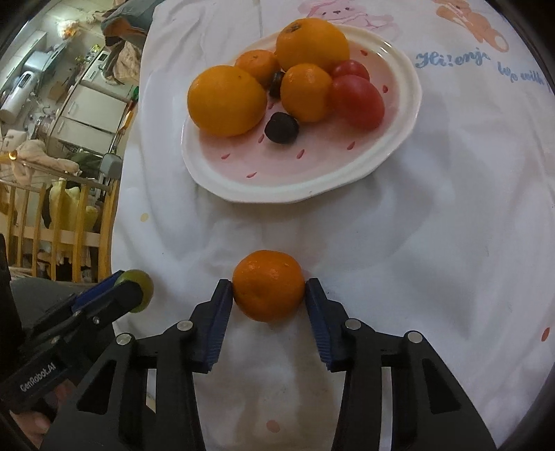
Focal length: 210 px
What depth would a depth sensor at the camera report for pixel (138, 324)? Approximately 17.1 cm
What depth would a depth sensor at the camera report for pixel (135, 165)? Approximately 21.6 cm
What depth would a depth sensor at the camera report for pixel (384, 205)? Approximately 10.9 cm
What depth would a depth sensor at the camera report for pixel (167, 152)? Approximately 19.4 cm
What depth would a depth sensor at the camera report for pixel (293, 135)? Approximately 13.6 cm
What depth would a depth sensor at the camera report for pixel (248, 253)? Approximately 14.7 cm
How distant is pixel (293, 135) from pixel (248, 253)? Approximately 8.8 cm
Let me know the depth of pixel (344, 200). Approximately 12.2 cm
